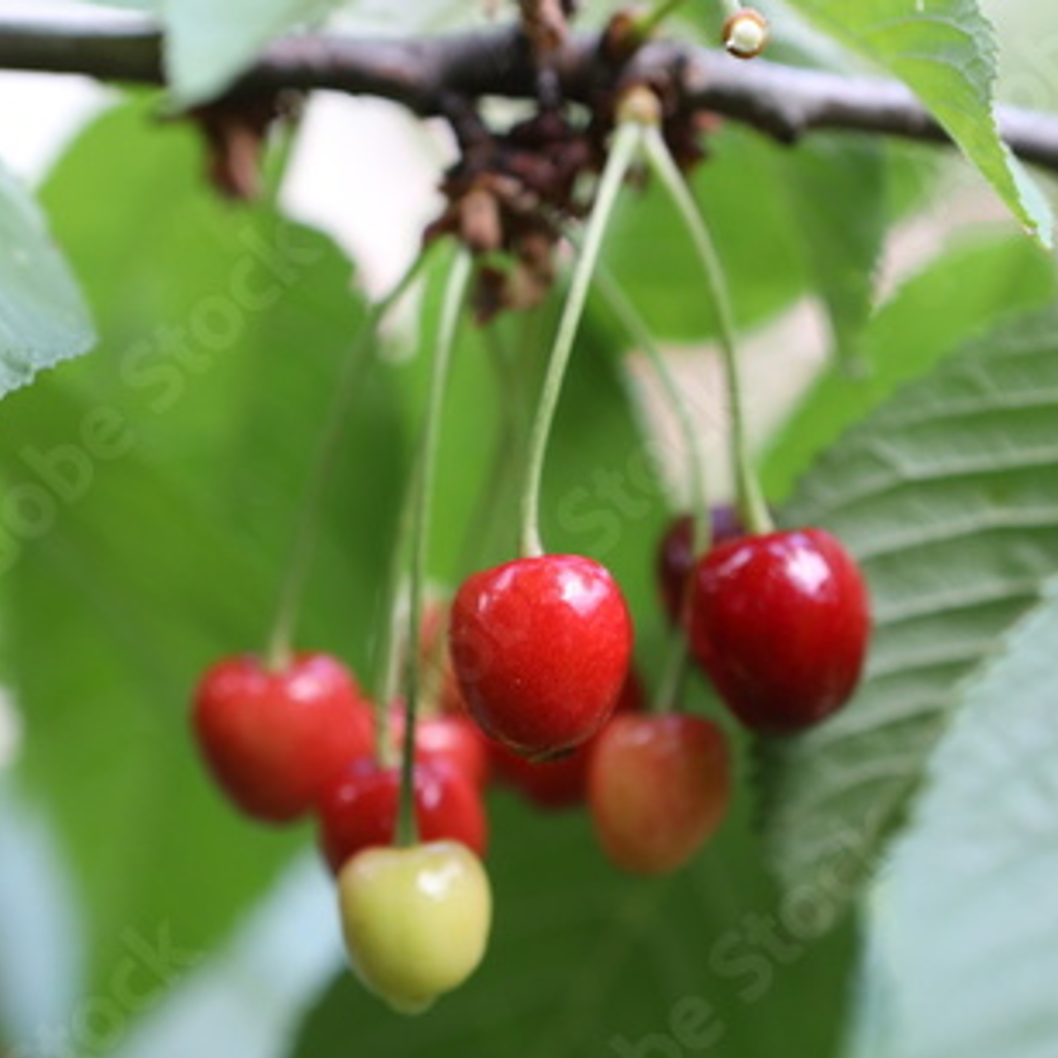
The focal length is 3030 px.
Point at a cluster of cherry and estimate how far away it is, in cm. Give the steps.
Location: (532, 725)
Opposite edges: (256, 815), (863, 594)
Span in the image = sqrt((863 - 256)**2 + (815 - 594)**2) = 646 px
Real span ~ 6.9 cm
Depth = focal length * real span / span in the image = 3030 * 6.9 / 646 = 32.4 cm
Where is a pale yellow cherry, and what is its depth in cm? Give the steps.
Location: (415, 921)
Opposite edges: (401, 1011), (425, 846)
Span in the image = sqrt((425 - 401)**2 + (1011 - 846)**2) = 167 px
Real span ~ 1.7 cm
Depth = focal length * real span / span in the image = 3030 * 1.7 / 167 = 30.8 cm
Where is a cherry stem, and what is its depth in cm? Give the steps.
Location: (422, 532)
Opposite edges: (401, 842), (463, 249)
Span in the image = sqrt((463 - 401)**2 + (842 - 249)**2) = 596 px
Real span ~ 6.3 cm
Depth = focal length * real span / span in the image = 3030 * 6.3 / 596 = 32.0 cm
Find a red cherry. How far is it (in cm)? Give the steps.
Location: (780, 625)
Opposite edges: (773, 535), (790, 728)
Span in the image = sqrt((790 - 773)**2 + (728 - 535)**2) = 194 px
Real span ~ 2.1 cm
Depth = focal length * real span / span in the image = 3030 * 2.1 / 194 = 32.8 cm
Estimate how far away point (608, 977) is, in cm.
40.2
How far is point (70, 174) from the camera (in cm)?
43.5
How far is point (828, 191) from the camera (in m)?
0.390
